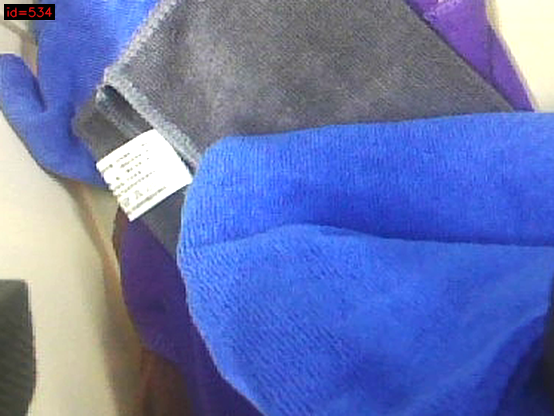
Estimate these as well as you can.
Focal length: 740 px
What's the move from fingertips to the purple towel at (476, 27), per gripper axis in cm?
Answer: right by 7 centimetres, up by 1 centimetre and forward by 16 centimetres
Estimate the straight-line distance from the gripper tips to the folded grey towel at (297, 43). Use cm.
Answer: 13 centimetres
